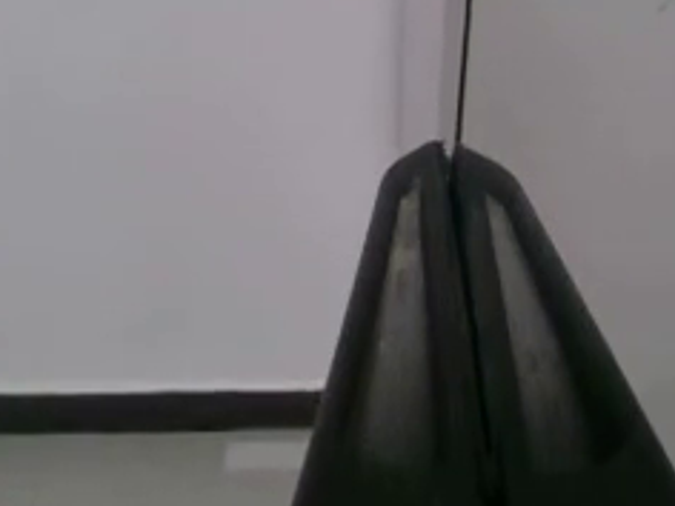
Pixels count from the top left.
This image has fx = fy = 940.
> need distance the surface at x=215, y=290 to the surface at x=84, y=284
109 mm.
> Give me the range from the camera to the surface at x=610, y=281.
437 mm.
> Given the surface at x=241, y=21 and the surface at x=84, y=284, return the one farther from the camera.
The surface at x=84, y=284.
